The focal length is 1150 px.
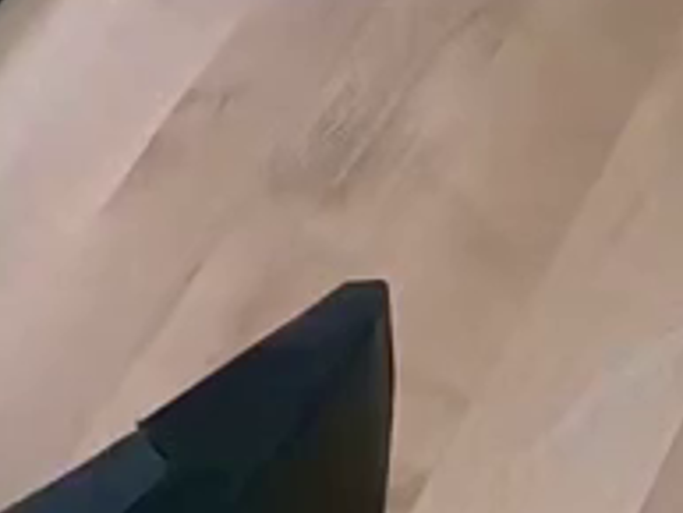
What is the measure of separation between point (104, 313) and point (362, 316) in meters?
0.241

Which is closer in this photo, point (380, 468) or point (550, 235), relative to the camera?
point (380, 468)

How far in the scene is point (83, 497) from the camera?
68 millimetres

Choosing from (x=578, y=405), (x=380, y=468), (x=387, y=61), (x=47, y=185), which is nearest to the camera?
(x=380, y=468)

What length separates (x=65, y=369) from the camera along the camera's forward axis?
323mm

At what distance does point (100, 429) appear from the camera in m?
0.308

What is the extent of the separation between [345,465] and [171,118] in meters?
0.277

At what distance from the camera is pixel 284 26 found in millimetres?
356

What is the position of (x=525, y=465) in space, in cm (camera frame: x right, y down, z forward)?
(4.1, 4.5, 25.1)

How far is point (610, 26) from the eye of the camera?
301 millimetres

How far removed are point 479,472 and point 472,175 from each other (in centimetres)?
8.0

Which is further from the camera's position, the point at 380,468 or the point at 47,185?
the point at 47,185

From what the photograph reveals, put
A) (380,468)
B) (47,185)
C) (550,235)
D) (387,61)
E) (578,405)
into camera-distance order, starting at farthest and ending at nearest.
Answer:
1. (47,185)
2. (387,61)
3. (550,235)
4. (578,405)
5. (380,468)

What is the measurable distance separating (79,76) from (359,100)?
109 millimetres

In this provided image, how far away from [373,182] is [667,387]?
4.00 inches

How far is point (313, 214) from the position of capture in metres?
0.313

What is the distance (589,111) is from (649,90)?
0.054 feet

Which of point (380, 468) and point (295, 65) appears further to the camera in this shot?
point (295, 65)

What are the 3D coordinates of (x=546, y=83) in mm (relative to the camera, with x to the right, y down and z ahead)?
(55, -46, 301)

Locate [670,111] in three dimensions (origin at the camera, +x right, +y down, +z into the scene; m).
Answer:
(0.083, -0.036, 0.279)

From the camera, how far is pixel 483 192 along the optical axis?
29.2 cm

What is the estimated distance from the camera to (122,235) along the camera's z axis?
1.115 ft

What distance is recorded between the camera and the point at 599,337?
0.258m
